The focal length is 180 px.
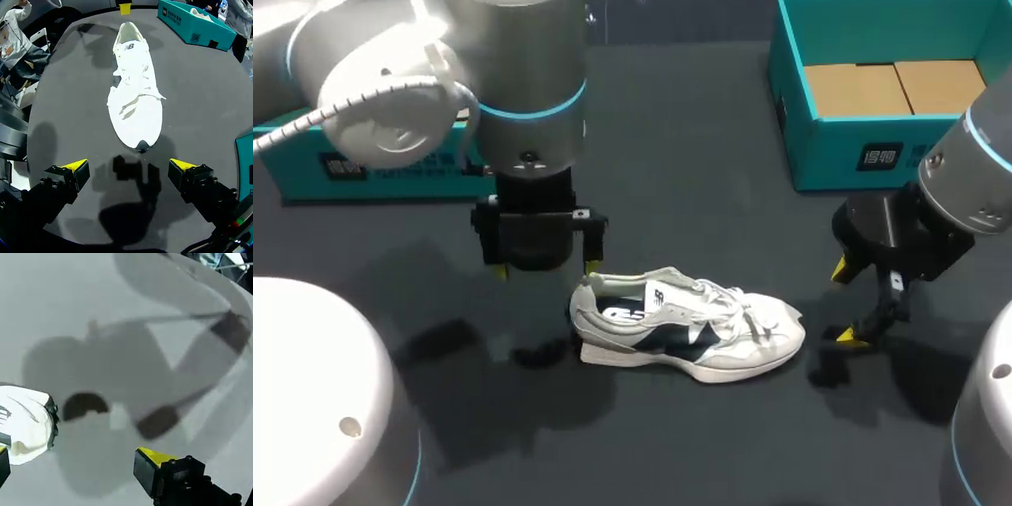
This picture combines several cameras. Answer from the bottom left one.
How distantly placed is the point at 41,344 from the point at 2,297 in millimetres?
113

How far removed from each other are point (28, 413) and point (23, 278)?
0.23 m

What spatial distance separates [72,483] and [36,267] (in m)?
0.38

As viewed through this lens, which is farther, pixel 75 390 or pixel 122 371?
pixel 122 371

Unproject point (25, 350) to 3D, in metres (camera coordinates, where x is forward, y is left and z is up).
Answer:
(0.224, 0.147, 0.045)

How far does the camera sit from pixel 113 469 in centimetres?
26.5

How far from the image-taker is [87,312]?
0.843 feet

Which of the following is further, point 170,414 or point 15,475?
point 170,414

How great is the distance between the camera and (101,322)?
26.4 centimetres

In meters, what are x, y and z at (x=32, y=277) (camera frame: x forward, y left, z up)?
(0.228, 0.145, 0.179)

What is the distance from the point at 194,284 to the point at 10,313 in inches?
14.96

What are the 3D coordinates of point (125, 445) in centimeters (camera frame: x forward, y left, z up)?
(27.2, -0.2, -10.6)

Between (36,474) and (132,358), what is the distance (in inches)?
9.62

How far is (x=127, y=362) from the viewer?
0.28 m

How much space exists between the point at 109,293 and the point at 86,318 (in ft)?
0.21

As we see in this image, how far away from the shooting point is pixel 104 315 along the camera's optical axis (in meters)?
0.27

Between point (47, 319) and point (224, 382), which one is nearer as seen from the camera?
point (47, 319)

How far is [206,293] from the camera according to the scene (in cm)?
34.8

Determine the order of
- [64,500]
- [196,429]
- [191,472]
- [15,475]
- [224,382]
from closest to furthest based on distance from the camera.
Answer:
[191,472] → [15,475] → [64,500] → [196,429] → [224,382]

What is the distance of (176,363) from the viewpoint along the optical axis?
30.6 cm

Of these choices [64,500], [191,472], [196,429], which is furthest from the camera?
[196,429]

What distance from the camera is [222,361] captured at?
35.1 cm

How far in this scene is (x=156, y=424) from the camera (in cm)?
29.0
